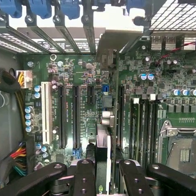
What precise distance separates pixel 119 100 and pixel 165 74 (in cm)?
7.3

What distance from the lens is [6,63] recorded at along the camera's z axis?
19.5 centimetres

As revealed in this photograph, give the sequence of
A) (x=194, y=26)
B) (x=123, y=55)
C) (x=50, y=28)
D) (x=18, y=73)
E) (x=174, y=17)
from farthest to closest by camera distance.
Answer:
(x=123, y=55), (x=18, y=73), (x=194, y=26), (x=174, y=17), (x=50, y=28)

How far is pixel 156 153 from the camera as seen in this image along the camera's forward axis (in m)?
0.231

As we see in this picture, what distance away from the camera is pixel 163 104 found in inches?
8.90

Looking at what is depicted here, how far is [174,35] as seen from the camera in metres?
0.195

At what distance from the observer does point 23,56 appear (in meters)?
0.222

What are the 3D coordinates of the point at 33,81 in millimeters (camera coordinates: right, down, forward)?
(-91, -23, 225)

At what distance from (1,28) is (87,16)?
6.4cm

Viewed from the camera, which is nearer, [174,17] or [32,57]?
[174,17]

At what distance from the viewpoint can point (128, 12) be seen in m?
0.104

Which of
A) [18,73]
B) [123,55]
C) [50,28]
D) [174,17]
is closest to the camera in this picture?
[50,28]

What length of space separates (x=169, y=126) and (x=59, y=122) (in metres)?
0.156

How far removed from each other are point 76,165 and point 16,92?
14.9 cm

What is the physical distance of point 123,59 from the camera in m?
0.222

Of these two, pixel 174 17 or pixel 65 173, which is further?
pixel 174 17

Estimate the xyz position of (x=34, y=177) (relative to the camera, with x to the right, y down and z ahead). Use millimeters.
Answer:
(-35, 43, 85)

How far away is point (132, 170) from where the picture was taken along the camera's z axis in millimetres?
96

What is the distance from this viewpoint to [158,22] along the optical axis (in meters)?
0.159

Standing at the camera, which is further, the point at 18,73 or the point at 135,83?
the point at 135,83

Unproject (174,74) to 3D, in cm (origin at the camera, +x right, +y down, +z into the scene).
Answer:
(10.5, -3.2, 22.2)

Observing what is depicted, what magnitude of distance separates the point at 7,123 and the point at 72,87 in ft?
0.305

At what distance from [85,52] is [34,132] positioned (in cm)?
13.5
